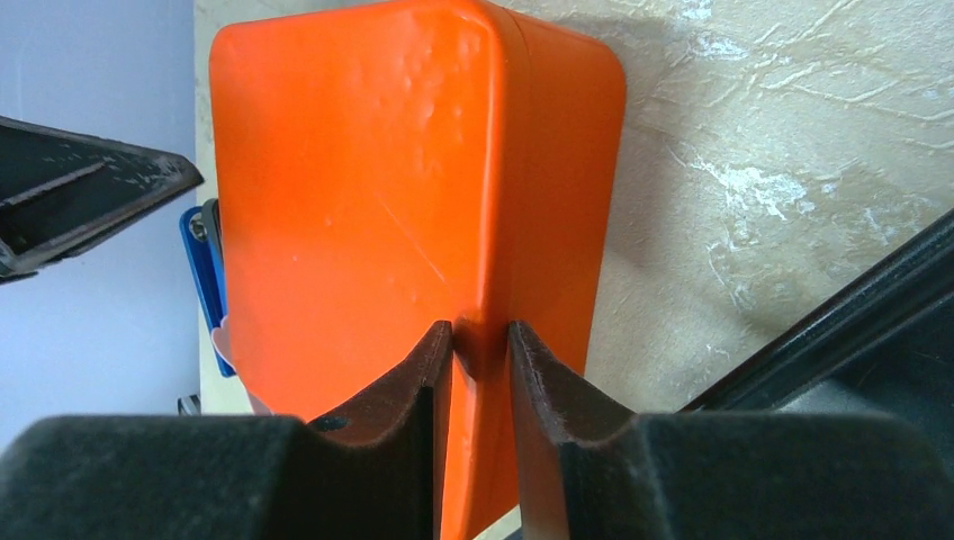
To be level with the orange box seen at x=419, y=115, the gripper must still advance 1.7 inches.
To line the gripper up with the orange box, it needs to move 0.7 inches to the left.
